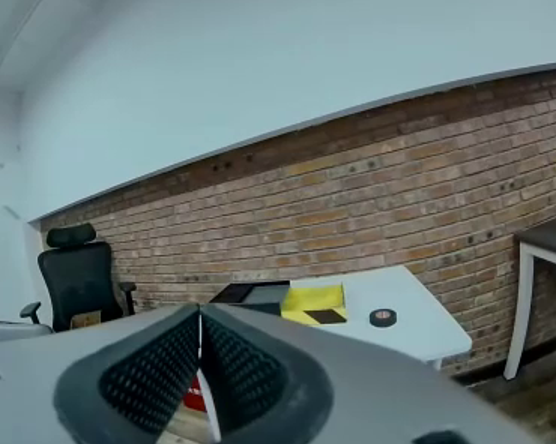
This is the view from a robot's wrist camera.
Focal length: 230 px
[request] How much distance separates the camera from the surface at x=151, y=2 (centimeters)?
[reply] Around 88.4 cm.
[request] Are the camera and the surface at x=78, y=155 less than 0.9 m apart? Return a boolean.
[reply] False
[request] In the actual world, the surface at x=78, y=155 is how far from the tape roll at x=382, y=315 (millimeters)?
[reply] Around 1867 mm.
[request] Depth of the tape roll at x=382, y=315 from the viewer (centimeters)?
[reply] Around 62.2 cm.
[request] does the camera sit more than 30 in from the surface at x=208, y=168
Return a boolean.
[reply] True
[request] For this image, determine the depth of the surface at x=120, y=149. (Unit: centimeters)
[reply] Around 105.1 cm.
